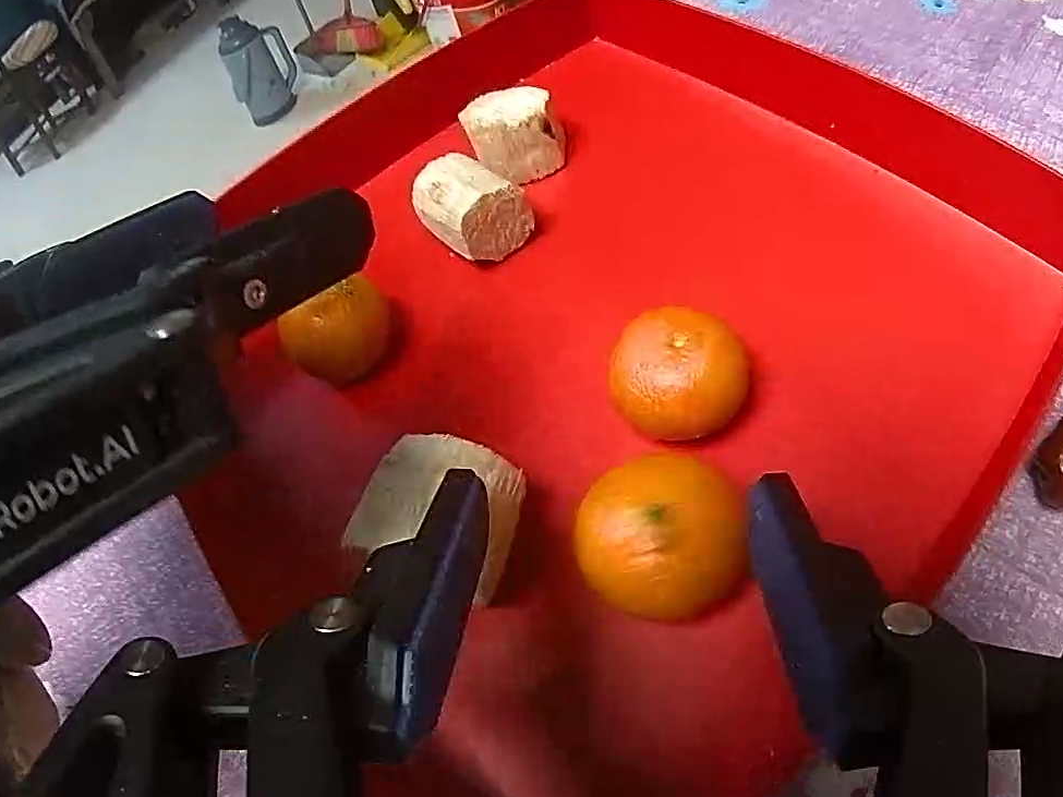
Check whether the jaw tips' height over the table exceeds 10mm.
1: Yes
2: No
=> 1
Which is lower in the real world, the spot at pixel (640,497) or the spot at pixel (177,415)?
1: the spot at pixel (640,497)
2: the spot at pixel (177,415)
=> 1
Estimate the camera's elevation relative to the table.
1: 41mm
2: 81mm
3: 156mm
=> 3
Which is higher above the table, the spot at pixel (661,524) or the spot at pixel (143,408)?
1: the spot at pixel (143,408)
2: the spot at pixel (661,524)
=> 1
